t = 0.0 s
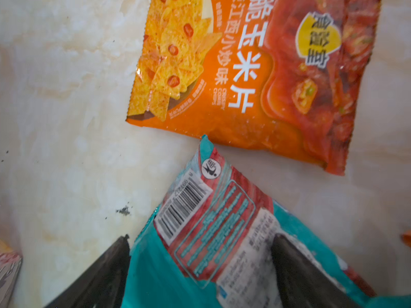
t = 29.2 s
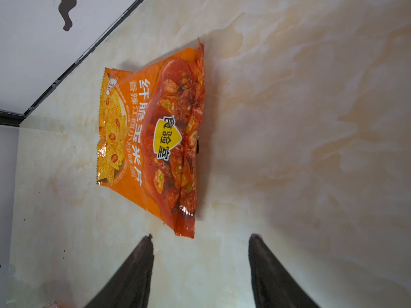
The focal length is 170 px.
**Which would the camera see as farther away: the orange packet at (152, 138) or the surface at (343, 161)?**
The orange packet at (152, 138) is further away.

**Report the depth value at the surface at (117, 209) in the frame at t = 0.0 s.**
Close to 5.6 in.

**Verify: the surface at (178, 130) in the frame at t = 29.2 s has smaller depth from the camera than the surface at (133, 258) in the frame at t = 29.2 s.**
no

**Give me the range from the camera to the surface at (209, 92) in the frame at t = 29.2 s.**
5.6 in, roughly.

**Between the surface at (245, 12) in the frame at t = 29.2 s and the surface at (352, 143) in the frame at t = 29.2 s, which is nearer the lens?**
That would be the surface at (352, 143) in the frame at t = 29.2 s.

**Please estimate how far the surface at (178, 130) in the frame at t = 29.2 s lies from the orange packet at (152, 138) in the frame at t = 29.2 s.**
About 1.0 in apart.

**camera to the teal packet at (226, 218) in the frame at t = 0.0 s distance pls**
Close to 3.5 in.

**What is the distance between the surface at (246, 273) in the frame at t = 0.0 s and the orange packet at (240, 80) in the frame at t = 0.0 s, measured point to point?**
That's roughly 3.9 in.

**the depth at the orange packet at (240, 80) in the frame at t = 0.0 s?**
It's roughly 4.3 in from the lens.

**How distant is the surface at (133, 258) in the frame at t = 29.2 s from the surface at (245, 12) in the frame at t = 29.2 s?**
It's about 6.4 in.

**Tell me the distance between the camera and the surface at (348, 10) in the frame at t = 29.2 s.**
Roughly 3.7 in.

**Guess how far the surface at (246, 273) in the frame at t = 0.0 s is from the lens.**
Its depth is about 3.3 in.

